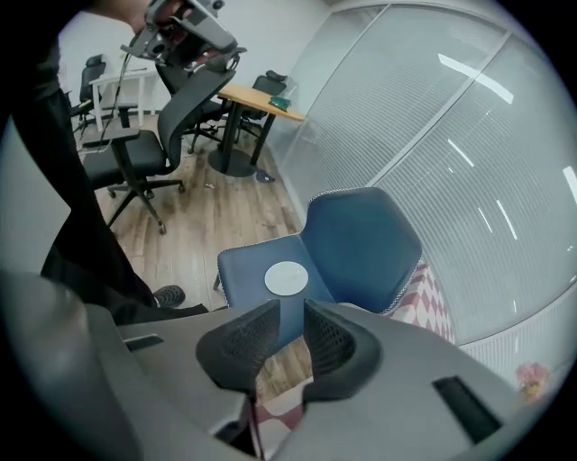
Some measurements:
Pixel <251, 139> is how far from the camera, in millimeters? 1940 millimeters, roughly.
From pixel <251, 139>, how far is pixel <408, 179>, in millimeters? Roughly 2252 millimeters in a straight line.
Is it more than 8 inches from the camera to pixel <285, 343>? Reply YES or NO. YES
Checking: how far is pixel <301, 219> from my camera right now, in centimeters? Its depth is about 145.8 centimeters.
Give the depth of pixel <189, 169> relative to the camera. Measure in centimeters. It's about 110.5 centimeters away.
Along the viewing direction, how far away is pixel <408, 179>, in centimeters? Maybe 60.9 centimeters.
